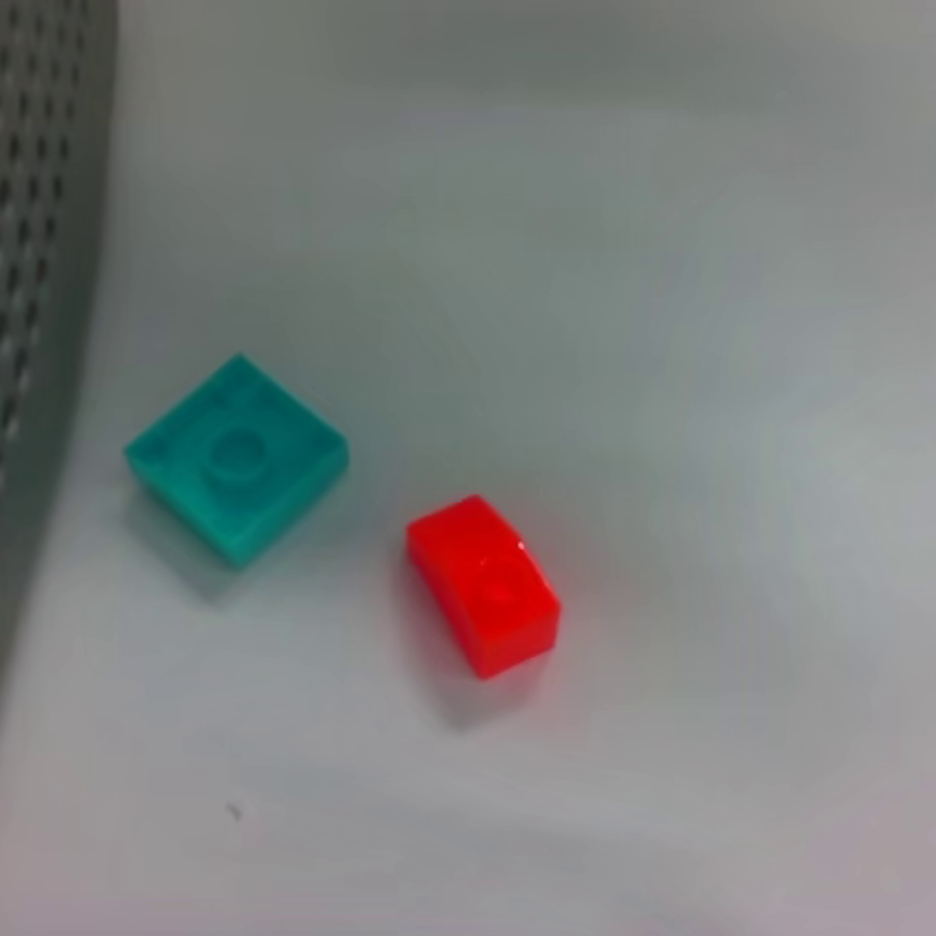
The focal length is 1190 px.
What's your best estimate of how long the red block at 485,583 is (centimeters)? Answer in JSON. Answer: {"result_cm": 3.2}
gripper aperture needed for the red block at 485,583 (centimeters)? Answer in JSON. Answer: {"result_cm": 2.0}
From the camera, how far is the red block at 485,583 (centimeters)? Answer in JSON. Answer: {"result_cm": 20.9}
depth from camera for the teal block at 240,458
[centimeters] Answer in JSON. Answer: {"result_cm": 23.4}
